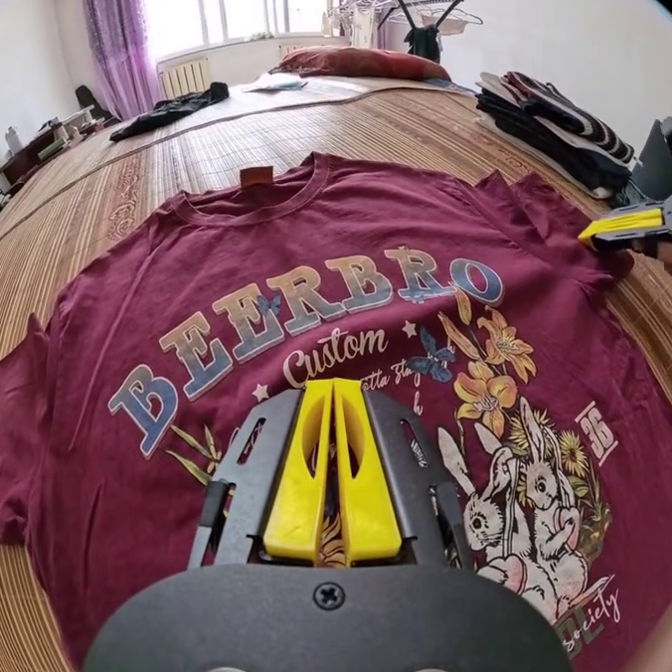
**Give the depth of the spot at column 135, row 579 relative to the camera. No need to be exact.**
0.12 m

**From the camera, how far is the spot at column 242, row 298? No need to be exact.**
0.26 m

**Who's farther from the camera here, the spot at column 455, row 190 or the spot at column 182, row 276?**
the spot at column 455, row 190

